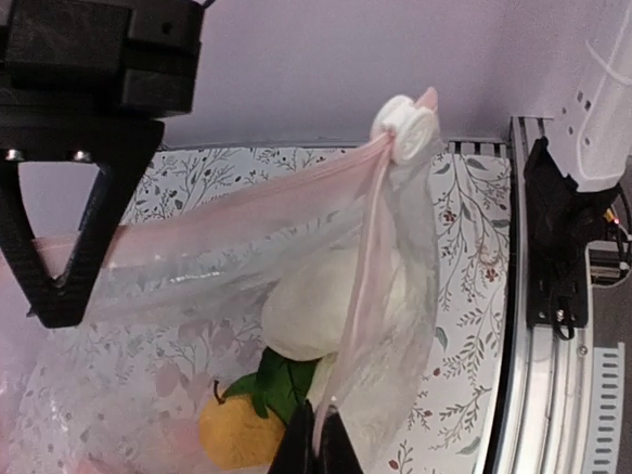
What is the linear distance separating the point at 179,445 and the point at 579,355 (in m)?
0.455

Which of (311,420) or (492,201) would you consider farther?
(492,201)

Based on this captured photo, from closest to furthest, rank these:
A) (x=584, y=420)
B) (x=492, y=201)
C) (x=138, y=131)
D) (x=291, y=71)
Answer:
(x=138, y=131) < (x=584, y=420) < (x=492, y=201) < (x=291, y=71)

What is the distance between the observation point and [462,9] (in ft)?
1.215

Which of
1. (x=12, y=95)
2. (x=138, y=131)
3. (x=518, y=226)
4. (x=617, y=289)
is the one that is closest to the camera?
(x=12, y=95)

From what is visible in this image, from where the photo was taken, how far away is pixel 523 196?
1.356 feet

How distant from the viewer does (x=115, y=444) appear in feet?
1.306

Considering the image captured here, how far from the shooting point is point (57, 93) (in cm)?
7.6

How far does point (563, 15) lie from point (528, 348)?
394mm

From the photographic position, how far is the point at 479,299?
0.370m

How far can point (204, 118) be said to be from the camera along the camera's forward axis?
658 millimetres

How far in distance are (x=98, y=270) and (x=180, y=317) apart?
0.383 m

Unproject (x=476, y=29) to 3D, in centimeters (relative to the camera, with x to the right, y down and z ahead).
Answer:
(20.4, -26.1, 38.8)

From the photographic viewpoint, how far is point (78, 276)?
0.105 m

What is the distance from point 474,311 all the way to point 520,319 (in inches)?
2.07

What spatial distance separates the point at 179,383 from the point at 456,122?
538 millimetres

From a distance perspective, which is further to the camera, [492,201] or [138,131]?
[492,201]

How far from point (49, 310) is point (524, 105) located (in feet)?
1.893

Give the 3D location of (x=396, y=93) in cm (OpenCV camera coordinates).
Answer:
(12.0, -21.2, 51.3)

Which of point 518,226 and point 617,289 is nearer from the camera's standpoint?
point 617,289

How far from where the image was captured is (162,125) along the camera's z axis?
3.86 inches

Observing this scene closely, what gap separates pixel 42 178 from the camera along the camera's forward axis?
1.777 feet

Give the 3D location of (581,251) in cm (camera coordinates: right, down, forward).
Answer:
(28.5, 1.6, 32.7)
